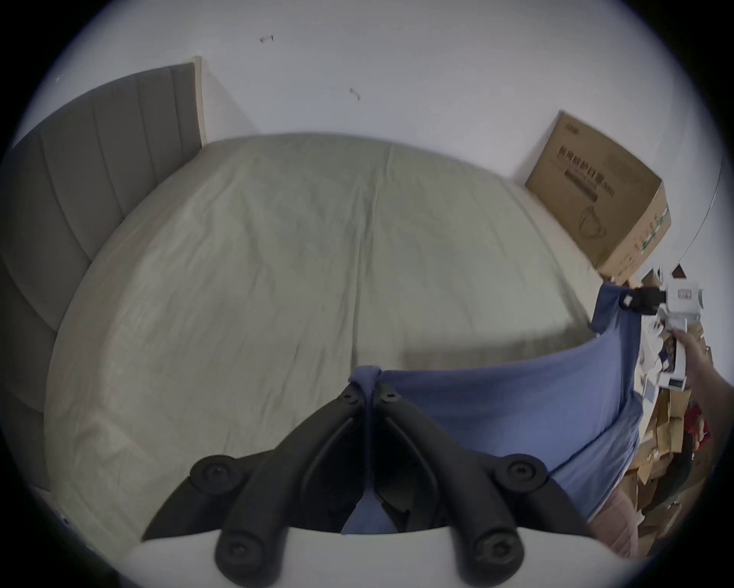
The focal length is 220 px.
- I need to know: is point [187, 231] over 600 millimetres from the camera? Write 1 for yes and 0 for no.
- 0
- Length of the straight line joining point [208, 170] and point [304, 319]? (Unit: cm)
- 52.8 centimetres
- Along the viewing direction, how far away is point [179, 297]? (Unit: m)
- 0.206 metres
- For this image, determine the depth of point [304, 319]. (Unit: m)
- 0.224 metres
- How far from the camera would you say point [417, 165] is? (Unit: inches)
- 22.2 inches
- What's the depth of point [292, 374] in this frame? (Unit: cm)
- 18.9 centimetres
